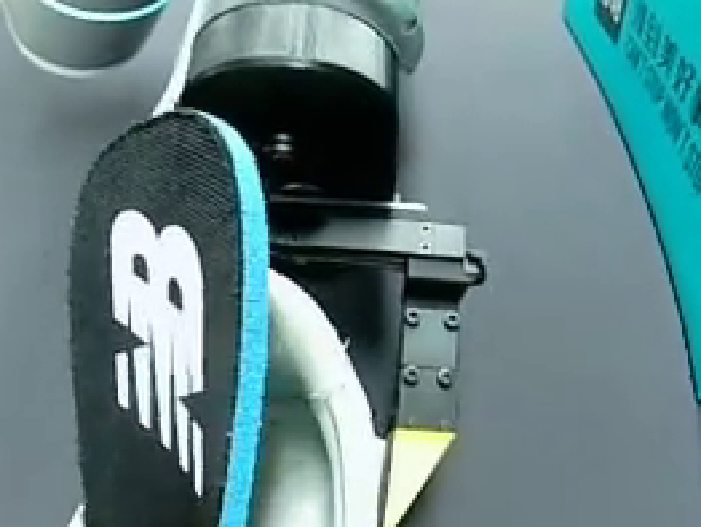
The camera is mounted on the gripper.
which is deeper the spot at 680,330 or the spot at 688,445 the spot at 680,330
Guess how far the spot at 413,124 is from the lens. approximately 13.8 in
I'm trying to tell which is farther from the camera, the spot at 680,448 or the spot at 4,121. the spot at 4,121
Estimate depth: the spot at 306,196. approximately 8.0 in
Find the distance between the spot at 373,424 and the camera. approximately 8.9 in
